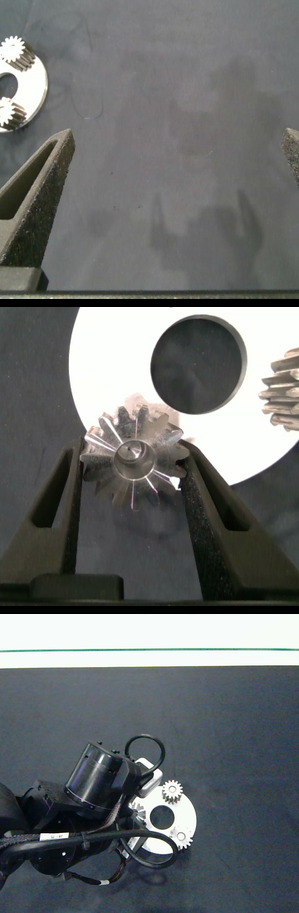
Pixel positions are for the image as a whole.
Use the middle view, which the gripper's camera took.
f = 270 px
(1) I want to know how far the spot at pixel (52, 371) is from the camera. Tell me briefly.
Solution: Around 149 millimetres.
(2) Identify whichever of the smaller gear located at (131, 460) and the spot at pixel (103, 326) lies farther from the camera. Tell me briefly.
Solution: The spot at pixel (103, 326) is farther.
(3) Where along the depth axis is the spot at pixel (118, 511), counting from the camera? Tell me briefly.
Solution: Close to 172 millimetres.
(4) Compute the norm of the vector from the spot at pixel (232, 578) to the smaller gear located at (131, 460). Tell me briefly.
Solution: Estimated: 53 millimetres.
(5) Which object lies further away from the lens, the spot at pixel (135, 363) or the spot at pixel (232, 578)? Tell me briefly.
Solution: The farther one is the spot at pixel (135, 363).
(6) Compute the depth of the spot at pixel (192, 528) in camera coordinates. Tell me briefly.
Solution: Approximately 100 millimetres.
